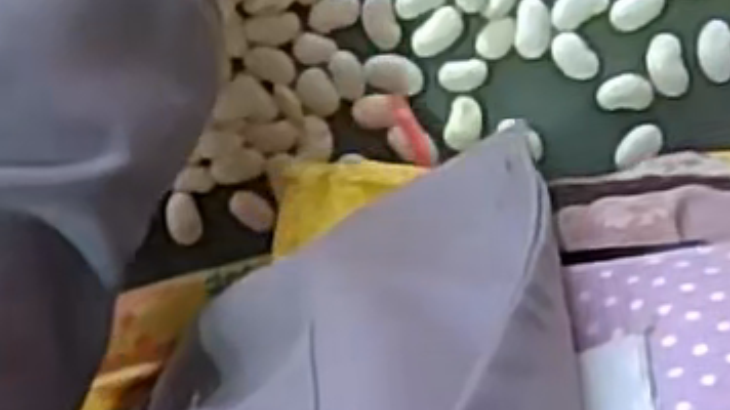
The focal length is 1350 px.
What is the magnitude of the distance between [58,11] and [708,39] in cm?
24.2

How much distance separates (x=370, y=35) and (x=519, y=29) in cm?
5.7

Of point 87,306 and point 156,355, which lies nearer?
point 87,306

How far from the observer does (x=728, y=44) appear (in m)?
0.49

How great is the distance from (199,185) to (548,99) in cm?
13.7

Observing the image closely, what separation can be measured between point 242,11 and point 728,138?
0.19 metres

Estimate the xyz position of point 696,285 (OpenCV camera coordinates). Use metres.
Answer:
(0.061, 0.015, 0.247)

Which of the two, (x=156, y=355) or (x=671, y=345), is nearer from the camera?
(x=671, y=345)

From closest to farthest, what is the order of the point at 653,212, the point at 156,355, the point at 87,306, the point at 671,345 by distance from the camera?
1. the point at 671,345
2. the point at 653,212
3. the point at 87,306
4. the point at 156,355

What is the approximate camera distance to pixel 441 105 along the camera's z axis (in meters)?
0.51

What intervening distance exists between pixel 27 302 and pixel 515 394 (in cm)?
21.0

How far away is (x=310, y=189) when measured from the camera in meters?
0.46

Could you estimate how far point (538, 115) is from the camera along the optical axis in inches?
19.87

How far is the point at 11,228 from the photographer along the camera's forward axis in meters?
0.37

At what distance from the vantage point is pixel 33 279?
0.38 meters

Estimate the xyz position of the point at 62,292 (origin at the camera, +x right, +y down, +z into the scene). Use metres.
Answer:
(-0.087, 0.025, 0.394)

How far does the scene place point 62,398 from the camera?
1.324ft

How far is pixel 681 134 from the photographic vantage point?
0.50 metres

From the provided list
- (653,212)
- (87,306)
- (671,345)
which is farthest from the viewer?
(87,306)

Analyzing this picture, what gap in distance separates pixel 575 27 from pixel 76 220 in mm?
212

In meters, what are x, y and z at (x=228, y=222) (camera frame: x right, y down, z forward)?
(-0.053, 0.007, 0.525)

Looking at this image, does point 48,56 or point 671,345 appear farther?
point 48,56

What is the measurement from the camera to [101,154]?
37.7 centimetres
